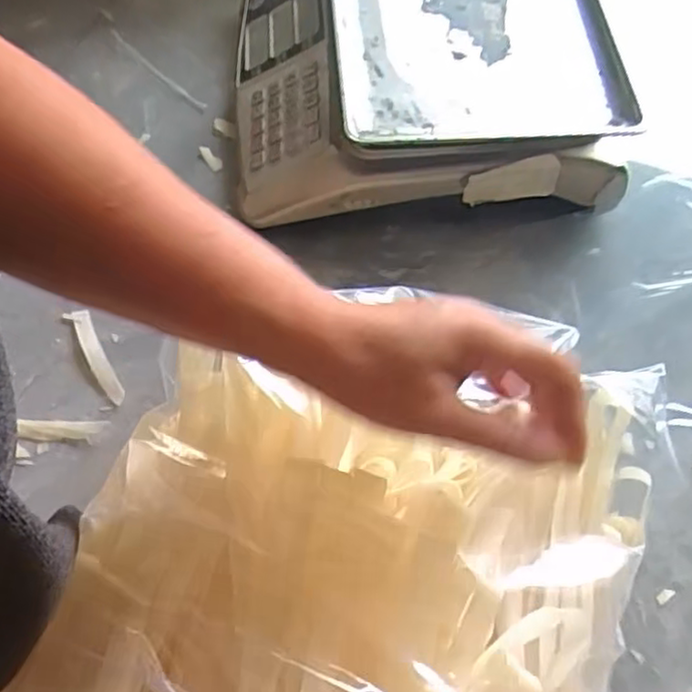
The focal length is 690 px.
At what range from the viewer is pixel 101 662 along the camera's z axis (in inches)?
11.30

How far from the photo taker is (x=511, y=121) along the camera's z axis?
59.8 centimetres

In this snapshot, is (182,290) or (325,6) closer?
(182,290)

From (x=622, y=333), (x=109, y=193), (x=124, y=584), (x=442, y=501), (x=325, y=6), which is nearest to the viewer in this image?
(x=109, y=193)

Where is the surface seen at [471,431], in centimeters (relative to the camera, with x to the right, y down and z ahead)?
(5.2, 3.6, 29.2)

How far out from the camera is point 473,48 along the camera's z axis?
2.088 ft

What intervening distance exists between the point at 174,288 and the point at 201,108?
50.5 cm

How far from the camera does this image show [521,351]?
29.6 cm

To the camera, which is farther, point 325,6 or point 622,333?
point 325,6

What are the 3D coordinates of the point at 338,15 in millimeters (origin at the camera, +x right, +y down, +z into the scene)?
(-9, -303, 651)

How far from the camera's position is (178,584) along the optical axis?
307 millimetres

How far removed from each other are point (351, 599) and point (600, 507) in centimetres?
20.8

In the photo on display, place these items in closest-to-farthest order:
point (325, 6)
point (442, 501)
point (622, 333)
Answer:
point (442, 501) → point (622, 333) → point (325, 6)

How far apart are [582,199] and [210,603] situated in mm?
492

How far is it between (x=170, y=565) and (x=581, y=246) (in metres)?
0.488

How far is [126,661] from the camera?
0.283 m

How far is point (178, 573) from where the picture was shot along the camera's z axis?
310mm

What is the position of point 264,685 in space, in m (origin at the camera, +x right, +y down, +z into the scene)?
(-0.035, 0.145, 0.284)

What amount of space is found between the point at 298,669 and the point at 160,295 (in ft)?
0.566

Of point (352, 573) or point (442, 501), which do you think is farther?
point (442, 501)

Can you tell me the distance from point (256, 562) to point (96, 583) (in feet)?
0.266

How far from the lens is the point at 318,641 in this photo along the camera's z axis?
11.52 inches

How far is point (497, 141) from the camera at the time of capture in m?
0.585
